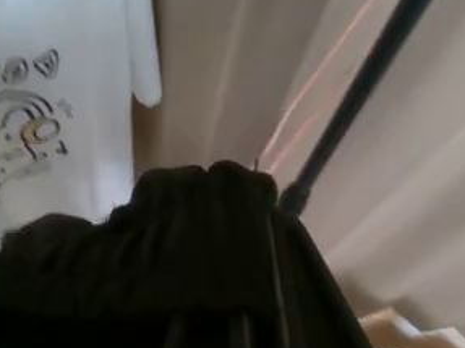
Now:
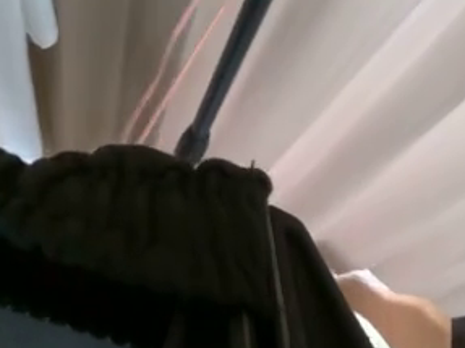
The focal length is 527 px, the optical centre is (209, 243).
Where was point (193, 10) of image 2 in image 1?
[291, 75]
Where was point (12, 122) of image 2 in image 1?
[111, 174]
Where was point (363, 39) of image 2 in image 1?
[459, 101]
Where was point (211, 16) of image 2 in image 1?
[308, 81]
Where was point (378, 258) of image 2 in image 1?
out of view
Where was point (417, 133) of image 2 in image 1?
out of view
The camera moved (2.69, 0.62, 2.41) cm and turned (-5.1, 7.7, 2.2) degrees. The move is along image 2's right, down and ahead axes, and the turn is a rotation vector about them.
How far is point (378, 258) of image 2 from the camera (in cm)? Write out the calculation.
Match in image 1: out of view, so can't triangulate
Depth ≈ 136.0 cm
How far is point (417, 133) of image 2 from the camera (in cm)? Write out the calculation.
Match in image 1: out of view, so can't triangulate
Depth ≈ 84.1 cm
